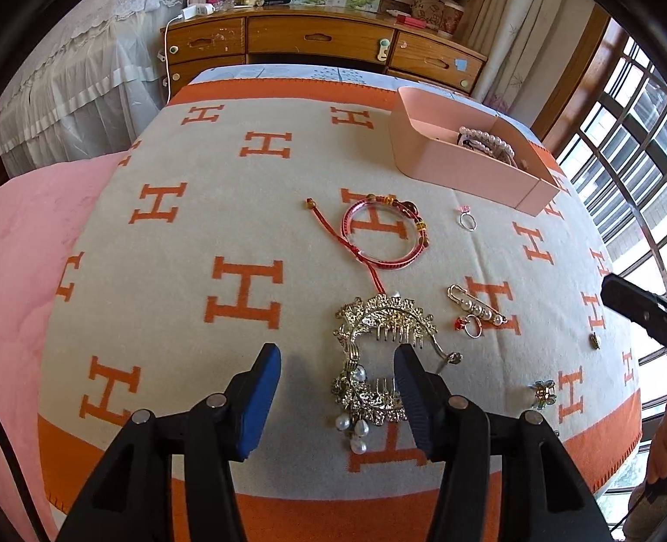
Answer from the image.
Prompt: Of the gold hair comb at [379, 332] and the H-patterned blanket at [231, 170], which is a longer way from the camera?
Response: H-patterned blanket

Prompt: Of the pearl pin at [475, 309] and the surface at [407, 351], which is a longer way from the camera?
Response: pearl pin at [475, 309]

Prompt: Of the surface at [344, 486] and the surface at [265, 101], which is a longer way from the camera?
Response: surface at [265, 101]

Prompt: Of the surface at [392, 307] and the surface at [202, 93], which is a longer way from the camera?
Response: surface at [202, 93]

